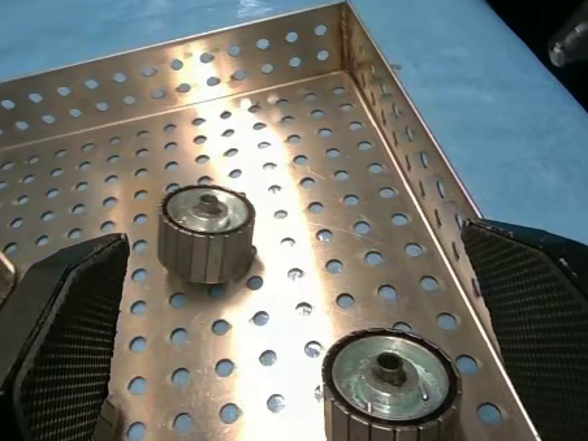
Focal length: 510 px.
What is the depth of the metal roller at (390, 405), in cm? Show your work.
Physical size ≈ 3.3 cm
Endpoints: (324, 405), (458, 405)
Size in pixels = 458 - 324 = 134 px
Distance from the camera = focal length × physical size / size in pixels = 510 × 3.3 / 134 = 12.6 cm
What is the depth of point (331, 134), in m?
0.230
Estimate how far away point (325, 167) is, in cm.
21.7
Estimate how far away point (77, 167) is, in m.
0.247
